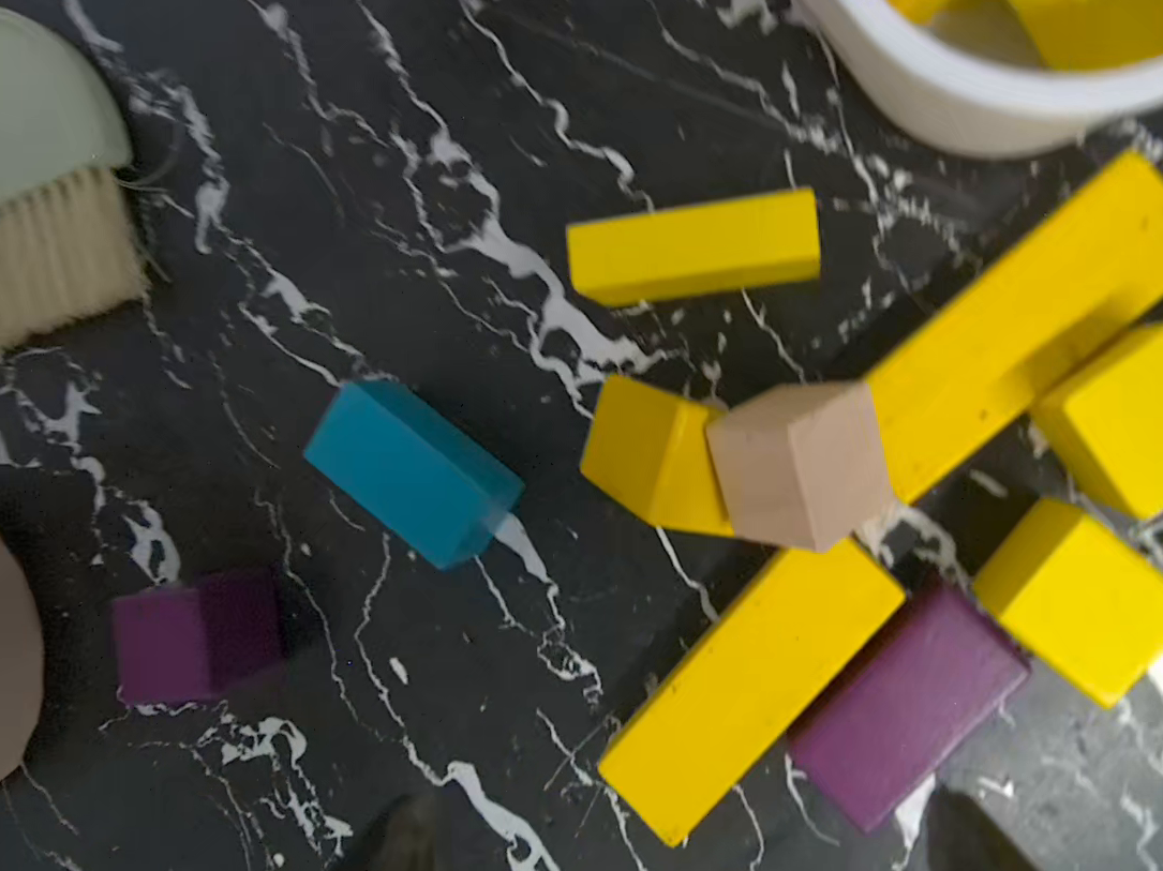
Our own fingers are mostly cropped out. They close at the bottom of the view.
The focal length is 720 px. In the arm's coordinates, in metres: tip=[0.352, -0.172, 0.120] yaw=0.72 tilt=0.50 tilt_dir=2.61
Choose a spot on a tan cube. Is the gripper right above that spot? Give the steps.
Tan cube: at (796, 466)
Where the gripper would land: (747, 636)
Offset right in the image ≈ 0.014 m
Offset up in the image ≈ 0.043 m
Image right, in the arm's axes = (cos(yaw), sin(yaw)) = (cos(0.72), sin(0.72)) = (0.752, 0.659)
Image up, in the arm's axes = (-sin(yaw), cos(yaw)) = (-0.659, 0.752)
Move = offset right × image right + offset up × image up = 0.014 × (0.752, 0.659) + 0.043 × (-0.659, 0.752) = (-0.018, 0.042) m
New position = tip + move = (0.352, -0.172) + (-0.018, 0.042) = (0.334, -0.130) m
Length of the move = √((-0.018)² + 0.042²) = 0.046 m
Lined up (within 0.02 m)? 0.046 ≥ 0.02, so no
